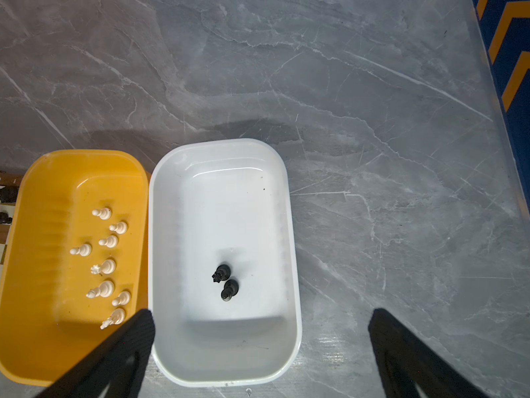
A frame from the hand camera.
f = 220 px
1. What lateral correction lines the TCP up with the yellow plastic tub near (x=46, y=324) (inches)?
Lining my fingers up with the yellow plastic tub near (x=46, y=324) takes a sideways move of 11.0 inches left.
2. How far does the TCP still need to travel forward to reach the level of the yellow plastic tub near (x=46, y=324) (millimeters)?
In the pointing direction, the distance still to close between the jaws and the yellow plastic tub near (x=46, y=324) is 131 millimeters.
